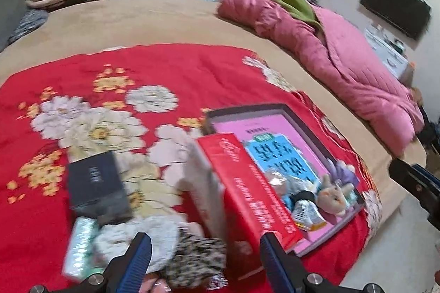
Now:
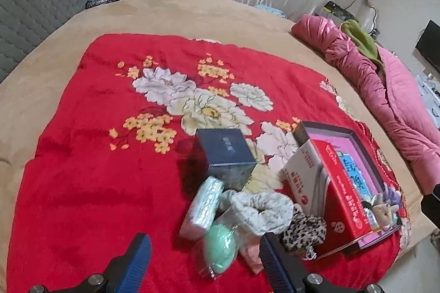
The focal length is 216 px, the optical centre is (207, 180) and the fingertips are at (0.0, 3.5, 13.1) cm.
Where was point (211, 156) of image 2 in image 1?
[75, 194]
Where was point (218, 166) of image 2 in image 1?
[84, 204]
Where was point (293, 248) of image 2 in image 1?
[178, 286]
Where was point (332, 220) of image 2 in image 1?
[235, 239]
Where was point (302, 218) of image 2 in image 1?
[191, 245]
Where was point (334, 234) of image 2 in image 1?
[241, 256]
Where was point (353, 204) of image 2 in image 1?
[265, 212]
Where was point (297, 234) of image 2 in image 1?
[181, 268]
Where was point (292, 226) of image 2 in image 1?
[178, 257]
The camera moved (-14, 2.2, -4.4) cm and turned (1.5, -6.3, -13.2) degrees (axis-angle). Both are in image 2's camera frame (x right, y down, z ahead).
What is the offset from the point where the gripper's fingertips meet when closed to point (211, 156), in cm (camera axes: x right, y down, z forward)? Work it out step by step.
Match in image 1: (75, 194)
Lens distortion: too large to triangulate
Estimated depth: about 28.7 cm
Right of the camera = (x - centre x) * depth / focal length = (211 - 207) * 28.7 / 216 = 0.5 cm
Down from the camera = (y - centre y) * depth / focal length = (156 - 180) * 28.7 / 216 = -3.2 cm
From the fingertips = (right, down, depth) - fingertips = (0.5, -3.2, 28.7) - (0.0, 3.5, 13.1) = (0.5, -6.7, 15.6) cm
Between the fingers? no
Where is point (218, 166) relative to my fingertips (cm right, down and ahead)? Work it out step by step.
Match in image 1: (84, 204)
Lens distortion: too large to triangulate
Estimated depth: about 28.2 cm
Right of the camera = (x - centre x) * depth / focal length = (218 - 207) * 28.2 / 216 = 1.4 cm
Down from the camera = (y - centre y) * depth / focal length = (166 - 180) * 28.2 / 216 = -1.8 cm
From the fingertips = (right, down, depth) - fingertips = (1.4, -1.8, 28.2) - (0.0, 3.5, 13.1) = (1.4, -5.3, 15.1) cm
Between the fingers? no
